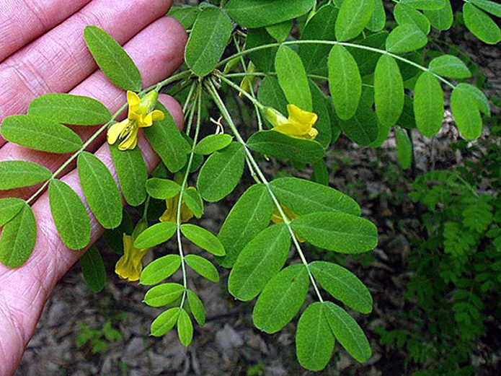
From one end to the other, the yellow flower seen at (135, 120) is roughly 0.9 inches.
The green leaflet seen at (311, 197) lies at roughly 11.3 inches from the camera.
The z-distance from the camera to the yellow flower seen at (135, 120) is 11.2 inches.
